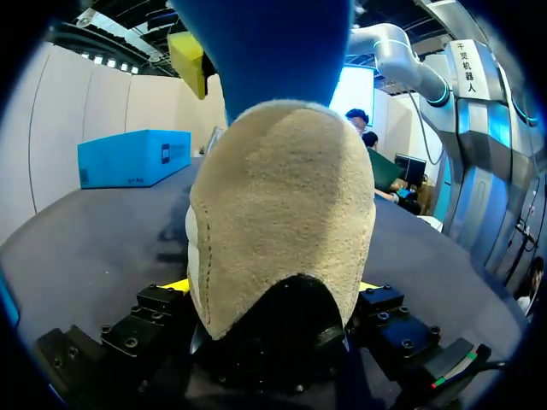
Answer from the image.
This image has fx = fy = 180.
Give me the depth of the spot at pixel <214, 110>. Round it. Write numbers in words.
two hundred fifteen centimetres
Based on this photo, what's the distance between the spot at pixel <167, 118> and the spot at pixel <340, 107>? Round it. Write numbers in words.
two hundred thirty-four centimetres
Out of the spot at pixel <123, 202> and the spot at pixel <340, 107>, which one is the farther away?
the spot at pixel <340, 107>
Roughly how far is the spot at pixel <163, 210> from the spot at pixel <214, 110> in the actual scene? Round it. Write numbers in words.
two hundred forty-two centimetres
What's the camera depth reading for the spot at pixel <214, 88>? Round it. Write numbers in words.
two hundred three centimetres
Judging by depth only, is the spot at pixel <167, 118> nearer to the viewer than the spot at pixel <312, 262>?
no
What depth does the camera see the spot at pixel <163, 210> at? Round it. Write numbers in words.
twenty-six centimetres
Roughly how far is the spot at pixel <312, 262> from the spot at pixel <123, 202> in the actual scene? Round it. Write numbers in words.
thirty-eight centimetres
